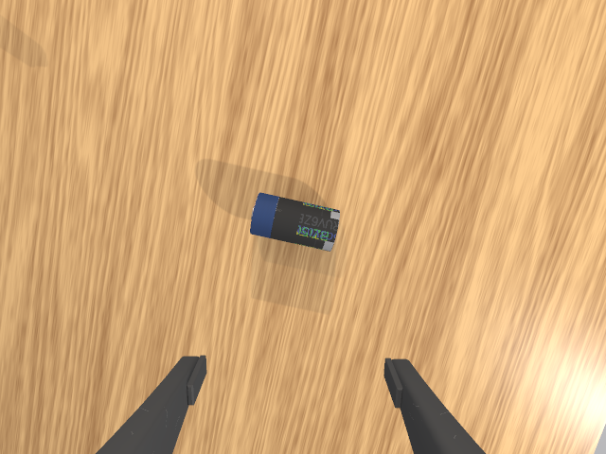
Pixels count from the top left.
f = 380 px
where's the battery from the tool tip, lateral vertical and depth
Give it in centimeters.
0.1cm left, 3.3cm up, 9.0cm forward
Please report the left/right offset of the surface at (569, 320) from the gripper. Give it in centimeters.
18.2cm right
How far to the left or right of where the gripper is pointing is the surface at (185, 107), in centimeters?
6.9cm left
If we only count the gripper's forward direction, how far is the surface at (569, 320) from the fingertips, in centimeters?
10.8cm
